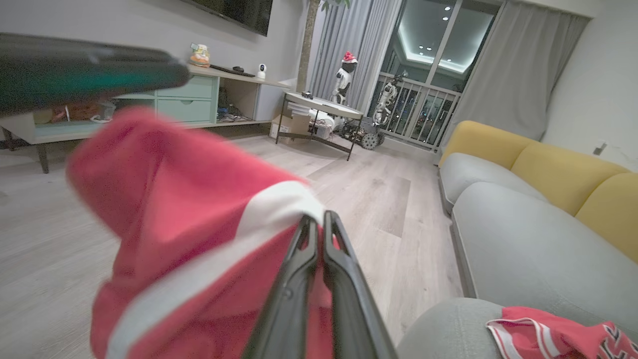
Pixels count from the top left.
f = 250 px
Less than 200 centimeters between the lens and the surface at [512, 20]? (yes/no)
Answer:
no
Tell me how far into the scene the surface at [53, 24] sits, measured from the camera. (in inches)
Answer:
about 45.5 inches
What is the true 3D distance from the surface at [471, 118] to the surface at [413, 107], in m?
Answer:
about 0.827 meters
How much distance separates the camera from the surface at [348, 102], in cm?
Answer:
about 379.3 centimeters
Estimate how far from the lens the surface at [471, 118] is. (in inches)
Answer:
about 129.3 inches
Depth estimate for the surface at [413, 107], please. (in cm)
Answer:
about 380.2 centimeters
